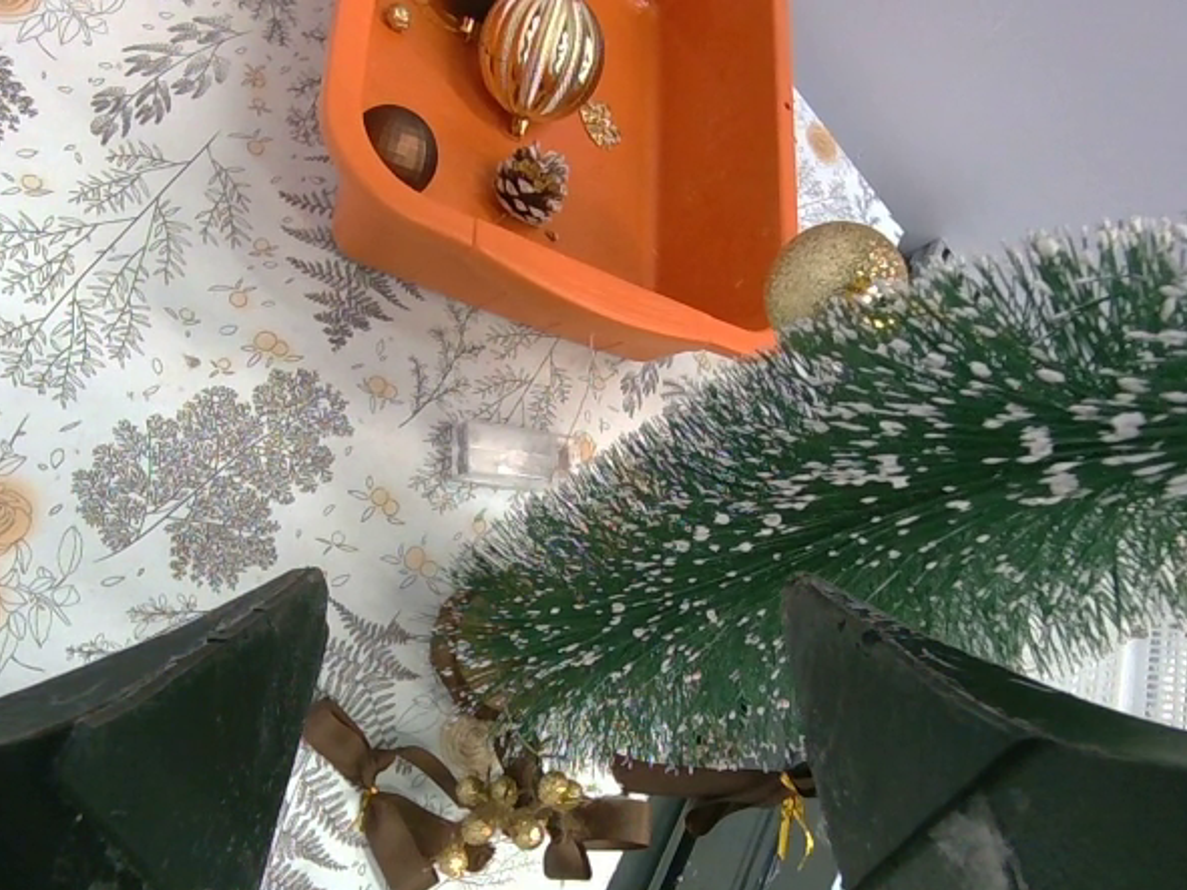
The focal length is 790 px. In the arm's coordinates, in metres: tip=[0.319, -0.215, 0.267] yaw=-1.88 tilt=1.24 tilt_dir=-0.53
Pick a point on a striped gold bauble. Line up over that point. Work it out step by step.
Striped gold bauble: pixel (541, 49)
Going straight down, the gripper lands at: (254, 675)
Gap right in the image ≈ 0.097 m
Gap up in the image ≈ 0.350 m
Image right, in the arm's axes = (cos(yaw), sin(yaw)) = (cos(-1.88), sin(-1.88)) = (-0.304, -0.953)
Image up, in the arm's axes = (-sin(yaw), cos(yaw)) = (0.953, -0.304)
Move = gap right × image right + gap up × image up = 0.097 × (-0.304, -0.953) + 0.350 × (0.953, -0.304) = (0.304, -0.199) m
Goal = tip + move = (0.319, -0.215) + (0.304, -0.199) = (0.623, -0.414) m
Distance to move = √(0.304² + (-0.199)²) = 0.363 m
Already lined up (within 0.02 m)? 0.363 ≥ 0.02, so no
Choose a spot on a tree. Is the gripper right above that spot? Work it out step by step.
Tree: pixel (965, 447)
Going straight down, the gripper lands at: (254, 675)
Gap right in the image ≈ 0.050 m
Gap up in the image ≈ 0.022 m
Image right, in the arm's axes = (cos(yaw), sin(yaw)) = (cos(-1.88), sin(-1.88)) = (-0.304, -0.953)
Image up, in the arm's axes = (-sin(yaw), cos(yaw)) = (0.953, -0.304)
Move = gap right × image right + gap up × image up = 0.050 × (-0.304, -0.953) + 0.022 × (0.953, -0.304) = (0.006, -0.054) m
Goal = tip + move = (0.319, -0.215) + (0.006, -0.054) = (0.325, -0.269) m
Distance to move = √(0.006² + (-0.054)²) = 0.054 m
Lined up (within 0.02 m)? 0.054 ≥ 0.02, so no
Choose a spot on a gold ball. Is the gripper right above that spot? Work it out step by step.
Gold ball: pixel (834, 260)
Going straight down, the gripper lands at: (254, 675)
Gap right in the image ≈ 0.079 m
Gap up in the image ≈ 0.095 m
Image right, in the arm's axes = (cos(yaw), sin(yaw)) = (cos(-1.88), sin(-1.88)) = (-0.304, -0.953)
Image up, in the arm's axes = (-sin(yaw), cos(yaw)) = (0.953, -0.304)
Move = gap right × image right + gap up × image up = 0.079 × (-0.304, -0.953) + 0.095 × (0.953, -0.304) = (0.067, -0.104) m
Goal = tip + move = (0.319, -0.215) + (0.067, -0.104) = (0.386, -0.319) m
Distance to move = √(0.067² + (-0.104)²) = 0.124 m
Lined up (within 0.02 m)? 0.124 ≥ 0.02, so no
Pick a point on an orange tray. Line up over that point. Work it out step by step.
Orange tray: pixel (673, 226)
Going straight down, the gripper lands at: (254, 675)
Gap right in the image ≈ 0.234 m
Gap up in the image ≈ 0.314 m
Image right, in the arm's axes = (cos(yaw), sin(yaw)) = (cos(-1.88), sin(-1.88)) = (-0.304, -0.953)
Image up, in the arm's axes = (-sin(yaw), cos(yaw)) = (0.953, -0.304)
Move = gap right × image right + gap up × image up = 0.234 × (-0.304, -0.953) + 0.314 × (0.953, -0.304) = (0.228, -0.318) m
Goal = tip + move = (0.319, -0.215) + (0.228, -0.318) = (0.547, -0.533) m
Distance to move = √(0.228² + (-0.318)²) = 0.391 m
Already lined up (within 0.02 m)? 0.391 ≥ 0.02, so no
